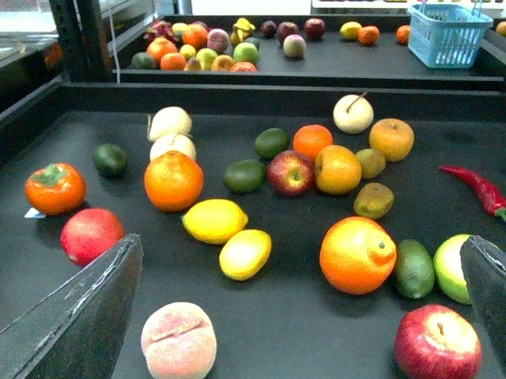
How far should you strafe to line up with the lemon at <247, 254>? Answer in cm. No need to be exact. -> left by 4
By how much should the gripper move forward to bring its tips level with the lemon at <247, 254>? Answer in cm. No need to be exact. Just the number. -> 33
